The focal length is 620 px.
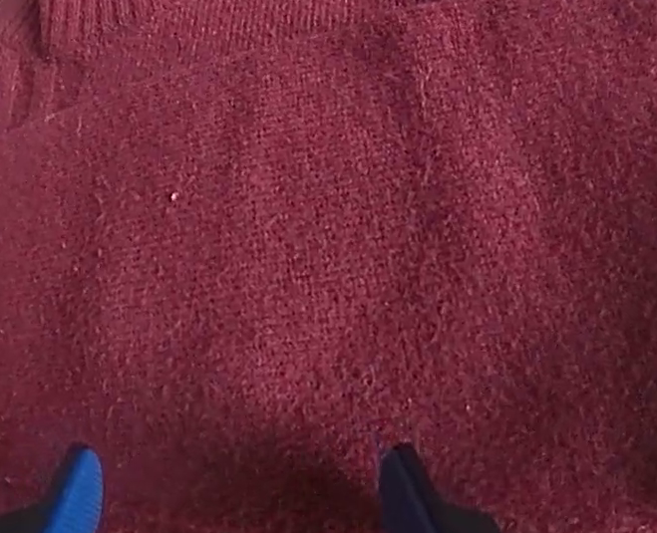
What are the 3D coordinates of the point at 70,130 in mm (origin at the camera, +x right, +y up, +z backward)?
(-92, 51, -205)

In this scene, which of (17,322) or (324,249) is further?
(17,322)

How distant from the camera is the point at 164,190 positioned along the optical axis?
0.183 meters

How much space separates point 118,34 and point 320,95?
0.311 ft

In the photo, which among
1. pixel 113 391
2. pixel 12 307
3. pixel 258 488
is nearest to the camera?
pixel 258 488

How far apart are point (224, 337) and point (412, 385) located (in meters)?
0.052

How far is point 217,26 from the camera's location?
0.207 m

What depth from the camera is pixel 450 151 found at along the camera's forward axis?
0.527 feet

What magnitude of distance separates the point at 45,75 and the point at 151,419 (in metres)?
0.157

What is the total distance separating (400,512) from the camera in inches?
4.01

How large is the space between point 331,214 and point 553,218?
0.059m

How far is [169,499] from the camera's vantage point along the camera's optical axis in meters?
0.149

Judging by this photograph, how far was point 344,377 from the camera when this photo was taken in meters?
0.150

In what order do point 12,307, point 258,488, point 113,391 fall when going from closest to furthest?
point 258,488, point 113,391, point 12,307

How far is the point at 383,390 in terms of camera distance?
146 millimetres

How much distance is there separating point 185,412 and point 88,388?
1.37 inches

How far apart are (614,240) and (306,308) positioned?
80mm

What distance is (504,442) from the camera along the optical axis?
13.1cm

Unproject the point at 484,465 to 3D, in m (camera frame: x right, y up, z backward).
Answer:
(0.036, -0.044, -0.130)

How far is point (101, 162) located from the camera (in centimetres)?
19.6

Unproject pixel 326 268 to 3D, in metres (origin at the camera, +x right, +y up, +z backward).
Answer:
(0.000, 0.000, -0.161)

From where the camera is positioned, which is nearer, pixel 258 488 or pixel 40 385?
pixel 258 488

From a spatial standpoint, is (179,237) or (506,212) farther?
(179,237)
